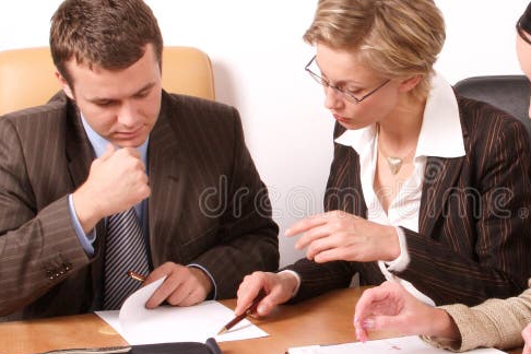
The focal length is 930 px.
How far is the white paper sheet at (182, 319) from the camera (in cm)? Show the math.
Edges: (97, 313), (266, 335)
Physical size ≈ 30.8 cm
Size in pixels = √((266 − 97)² + (335 − 313)²) = 170 px
Distance = focal length × physical size / size in pixels = 930 × 30.8 / 170 = 168.5 cm
